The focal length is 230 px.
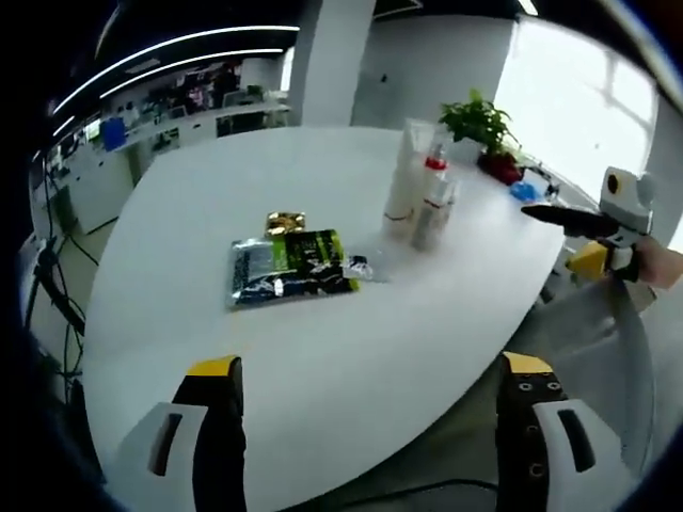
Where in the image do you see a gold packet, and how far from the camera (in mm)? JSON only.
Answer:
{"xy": [285, 222], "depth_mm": 343}

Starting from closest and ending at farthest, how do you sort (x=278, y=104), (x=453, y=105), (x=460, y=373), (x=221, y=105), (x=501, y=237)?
1. (x=460, y=373)
2. (x=501, y=237)
3. (x=453, y=105)
4. (x=278, y=104)
5. (x=221, y=105)

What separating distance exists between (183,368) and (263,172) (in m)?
0.466

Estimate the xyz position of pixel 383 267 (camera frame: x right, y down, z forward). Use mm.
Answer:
(28, 6, 306)

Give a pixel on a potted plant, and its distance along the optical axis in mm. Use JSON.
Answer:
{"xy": [480, 120], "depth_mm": 779}

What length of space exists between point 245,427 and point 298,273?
0.185 metres

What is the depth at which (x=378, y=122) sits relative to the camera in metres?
2.825

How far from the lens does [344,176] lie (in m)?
0.515

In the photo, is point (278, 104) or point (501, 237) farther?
point (278, 104)

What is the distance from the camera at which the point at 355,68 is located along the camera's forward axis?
2.032 metres

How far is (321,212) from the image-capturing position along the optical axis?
1.249ft

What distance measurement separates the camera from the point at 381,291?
10.77 inches

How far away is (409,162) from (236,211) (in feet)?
0.976

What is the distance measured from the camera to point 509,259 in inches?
14.97

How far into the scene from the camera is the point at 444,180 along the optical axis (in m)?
0.274

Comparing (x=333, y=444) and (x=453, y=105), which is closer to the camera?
(x=333, y=444)

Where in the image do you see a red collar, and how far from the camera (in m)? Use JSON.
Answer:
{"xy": [435, 164], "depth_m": 0.300}

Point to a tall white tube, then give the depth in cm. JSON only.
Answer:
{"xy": [403, 176], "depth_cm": 29.0}

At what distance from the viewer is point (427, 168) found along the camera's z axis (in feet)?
0.995

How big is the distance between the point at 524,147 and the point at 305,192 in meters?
2.283

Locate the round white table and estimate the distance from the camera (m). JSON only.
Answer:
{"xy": [351, 352], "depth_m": 0.210}

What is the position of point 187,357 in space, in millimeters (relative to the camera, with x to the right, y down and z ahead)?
(-178, 96, 161)
